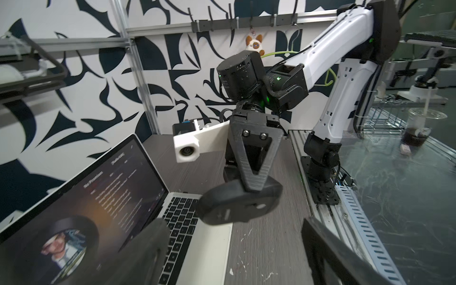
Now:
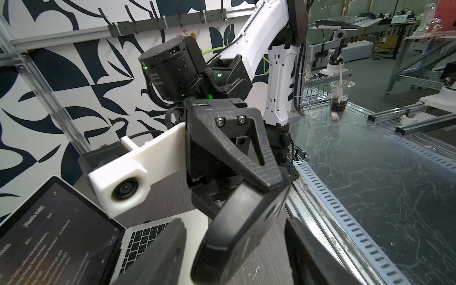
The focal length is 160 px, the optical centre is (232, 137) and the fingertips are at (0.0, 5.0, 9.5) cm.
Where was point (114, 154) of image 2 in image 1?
[187, 129]
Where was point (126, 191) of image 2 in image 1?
[187, 152]
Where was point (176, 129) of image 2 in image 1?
[223, 124]
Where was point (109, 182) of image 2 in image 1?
[180, 145]
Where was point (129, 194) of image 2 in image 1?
[188, 154]
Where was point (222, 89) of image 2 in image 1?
[275, 94]
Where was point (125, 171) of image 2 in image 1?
[188, 142]
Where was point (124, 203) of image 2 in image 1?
[185, 157]
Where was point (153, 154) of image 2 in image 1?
[206, 136]
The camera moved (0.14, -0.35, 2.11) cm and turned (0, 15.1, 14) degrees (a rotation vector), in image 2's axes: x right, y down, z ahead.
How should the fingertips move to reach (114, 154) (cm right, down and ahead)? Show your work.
Match in image 1: (187, 129)
Lens distortion: small, but non-square pixels can throw off triangulation
Depth: about 12.6 cm
Right of the camera = (x - centre x) * depth / focal length = (114 - 232) * 12.6 / 160 = -9.3 cm
Down from the camera = (y - centre y) * depth / focal length = (154 - 137) * 12.6 / 160 = 1.3 cm
From the fingertips = (right, down, depth) - fingertips = (-9.3, 1.3, 12.6) - (0.0, 5.0, 9.5) = (-9.3, -3.7, 3.1) cm
Would closing now pinch that exact spot? no
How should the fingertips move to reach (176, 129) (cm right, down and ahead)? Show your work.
Match in image 1: (223, 124)
Lens distortion: small
Without the rotation = (223, 124) rotated by (0, -15.1, -14) degrees = (176, 131)
Disparity in y = 131 - 129 = 2 px, too small to triangulate
Depth: about 14.3 cm
Right of the camera = (x - centre x) * depth / focal length = (176 - 232) * 14.3 / 160 = -5.0 cm
Down from the camera = (y - centre y) * depth / focal length = (129 - 137) * 14.3 / 160 = -0.7 cm
From the fingertips = (right, down, depth) - fingertips = (-5.0, -0.7, 14.3) - (0.0, 5.0, 9.5) = (-5.0, -5.7, 4.8) cm
Would closing now pinch that exact spot? no
